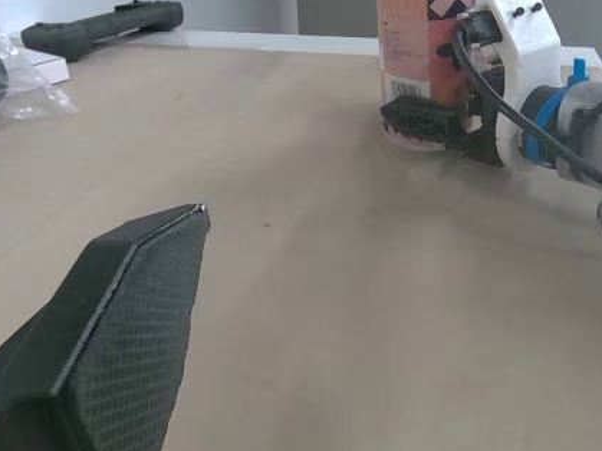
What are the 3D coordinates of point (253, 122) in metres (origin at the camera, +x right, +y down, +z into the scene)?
(-0.040, -0.087, 0.482)

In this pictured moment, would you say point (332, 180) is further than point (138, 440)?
Yes

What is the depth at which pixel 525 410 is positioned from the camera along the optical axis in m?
0.206

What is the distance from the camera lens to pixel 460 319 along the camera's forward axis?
24.9cm

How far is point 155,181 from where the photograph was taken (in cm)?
39.1

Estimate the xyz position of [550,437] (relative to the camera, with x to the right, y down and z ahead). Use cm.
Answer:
(8.9, 7.5, 19.6)

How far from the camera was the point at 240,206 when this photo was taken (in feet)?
1.153

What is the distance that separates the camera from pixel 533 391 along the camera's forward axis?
0.700 ft

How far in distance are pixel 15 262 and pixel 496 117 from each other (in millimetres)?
288

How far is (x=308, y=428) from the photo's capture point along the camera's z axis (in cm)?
20.6

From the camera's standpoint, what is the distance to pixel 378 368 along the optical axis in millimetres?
229

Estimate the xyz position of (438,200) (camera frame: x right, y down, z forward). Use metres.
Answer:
(0.086, -0.016, 0.348)

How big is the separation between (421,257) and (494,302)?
4.8cm

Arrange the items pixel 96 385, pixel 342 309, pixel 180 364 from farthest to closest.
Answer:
pixel 342 309 → pixel 180 364 → pixel 96 385

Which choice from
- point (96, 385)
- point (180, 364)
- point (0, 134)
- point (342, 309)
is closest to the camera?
point (96, 385)

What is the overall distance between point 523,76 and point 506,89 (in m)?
0.013

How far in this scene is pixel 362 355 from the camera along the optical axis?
0.772 feet

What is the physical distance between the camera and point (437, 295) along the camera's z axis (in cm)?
26.5

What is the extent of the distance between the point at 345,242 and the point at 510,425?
0.137 m

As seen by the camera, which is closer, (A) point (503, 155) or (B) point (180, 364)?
(B) point (180, 364)

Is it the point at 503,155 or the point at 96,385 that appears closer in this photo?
the point at 96,385

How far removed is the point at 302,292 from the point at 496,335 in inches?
3.58
